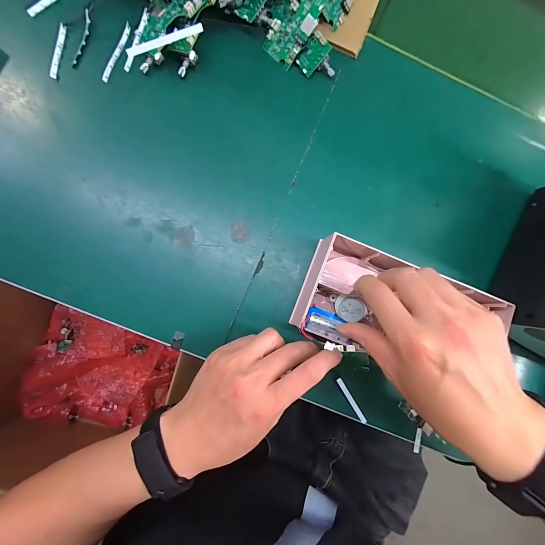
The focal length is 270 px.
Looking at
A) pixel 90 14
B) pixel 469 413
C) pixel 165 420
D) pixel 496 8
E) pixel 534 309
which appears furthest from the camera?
pixel 496 8

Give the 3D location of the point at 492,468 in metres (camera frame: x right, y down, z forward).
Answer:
(0.142, 0.127, 0.175)

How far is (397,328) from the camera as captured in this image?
7.43 inches

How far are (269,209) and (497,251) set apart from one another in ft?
0.933

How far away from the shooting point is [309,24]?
0.297 metres

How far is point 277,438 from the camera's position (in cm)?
37.7

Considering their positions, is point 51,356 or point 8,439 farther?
point 51,356

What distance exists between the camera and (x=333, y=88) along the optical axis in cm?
32.7

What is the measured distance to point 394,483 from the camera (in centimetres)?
38.2

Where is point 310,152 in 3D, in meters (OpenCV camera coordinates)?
(0.045, -0.141, 0.320)

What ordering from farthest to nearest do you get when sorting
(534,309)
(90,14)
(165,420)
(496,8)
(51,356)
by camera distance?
1. (51,356)
2. (496,8)
3. (90,14)
4. (534,309)
5. (165,420)

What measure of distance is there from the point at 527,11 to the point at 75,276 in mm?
684

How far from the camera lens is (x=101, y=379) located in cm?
84.2

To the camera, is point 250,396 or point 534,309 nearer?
point 250,396

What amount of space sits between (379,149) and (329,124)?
0.220ft

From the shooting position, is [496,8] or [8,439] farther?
[8,439]

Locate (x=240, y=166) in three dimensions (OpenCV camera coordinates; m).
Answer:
(-0.038, -0.126, 0.323)

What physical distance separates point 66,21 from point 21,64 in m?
0.067

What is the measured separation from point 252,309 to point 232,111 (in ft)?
0.773

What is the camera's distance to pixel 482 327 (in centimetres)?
18.0

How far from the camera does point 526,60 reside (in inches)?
16.03

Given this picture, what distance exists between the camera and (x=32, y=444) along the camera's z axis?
2.540 feet

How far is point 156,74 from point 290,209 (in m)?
0.211
